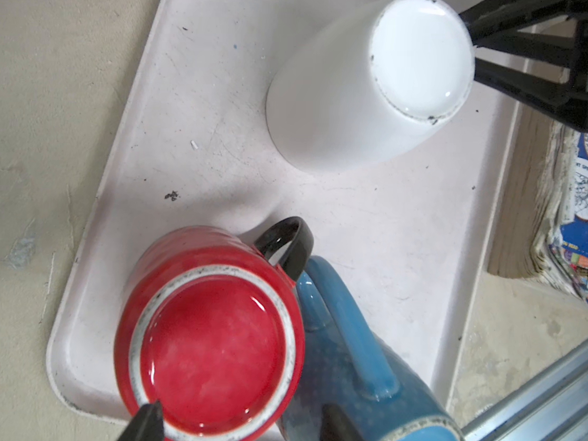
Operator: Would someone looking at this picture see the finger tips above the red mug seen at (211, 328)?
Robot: nope
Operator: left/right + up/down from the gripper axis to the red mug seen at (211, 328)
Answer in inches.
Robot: left: 0.5 inches, down: 1.1 inches
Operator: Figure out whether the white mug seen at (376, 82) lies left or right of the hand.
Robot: right
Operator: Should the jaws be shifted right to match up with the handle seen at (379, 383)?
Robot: yep
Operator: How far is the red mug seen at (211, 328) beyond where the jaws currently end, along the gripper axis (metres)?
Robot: approximately 0.047 metres
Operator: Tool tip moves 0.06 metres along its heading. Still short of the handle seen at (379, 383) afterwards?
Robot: nope
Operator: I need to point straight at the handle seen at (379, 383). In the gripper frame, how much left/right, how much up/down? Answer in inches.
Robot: right: 2.5 inches, down: 2.2 inches
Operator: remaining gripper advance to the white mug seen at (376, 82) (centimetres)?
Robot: approximately 9.0 centimetres
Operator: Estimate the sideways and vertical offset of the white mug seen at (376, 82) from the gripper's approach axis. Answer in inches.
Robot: right: 2.3 inches, up: 2.3 inches
